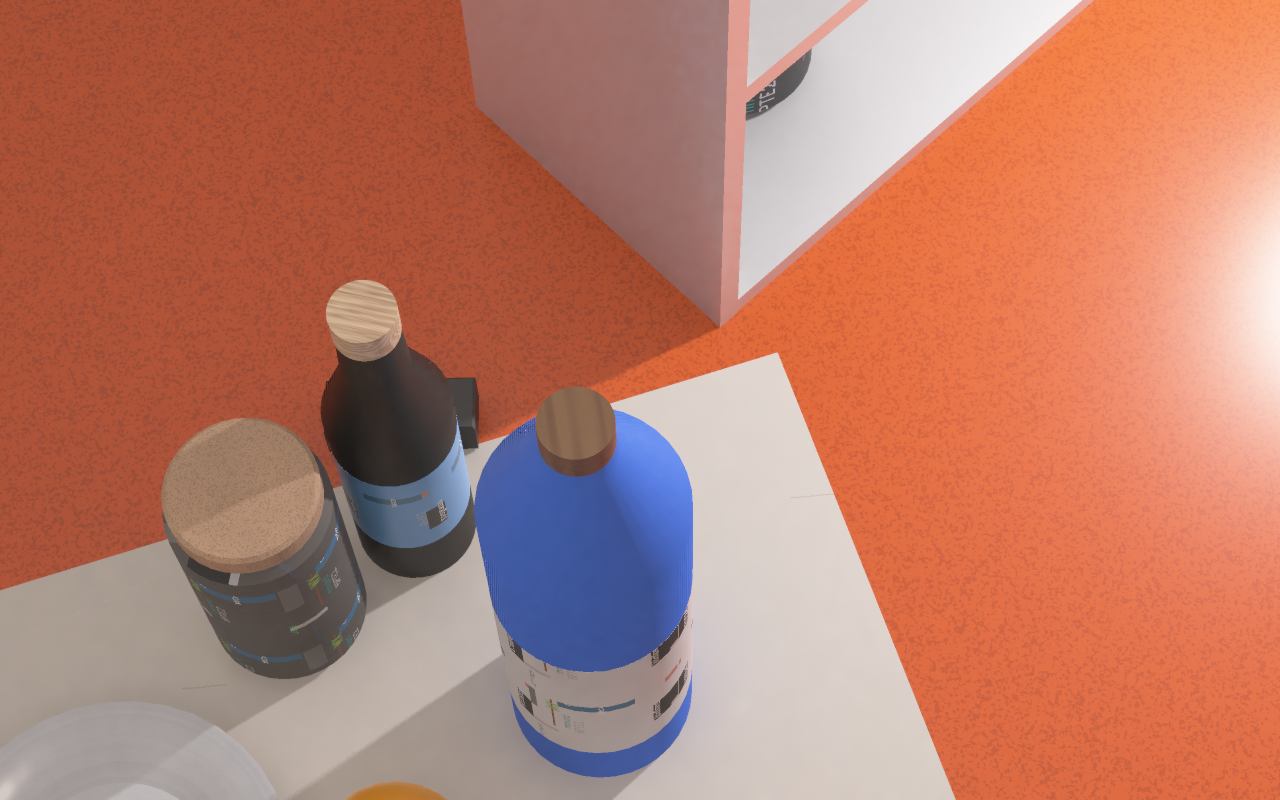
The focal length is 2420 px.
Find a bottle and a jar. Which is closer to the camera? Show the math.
Bottle: pixel (591, 582), depth ≈ 94.7 cm
Jar: pixel (264, 547), depth ≈ 105.4 cm
Compare the depths: 94.7 < 105.4
Closer: bottle
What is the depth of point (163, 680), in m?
1.190
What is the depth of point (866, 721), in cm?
117.5
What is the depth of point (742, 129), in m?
1.106
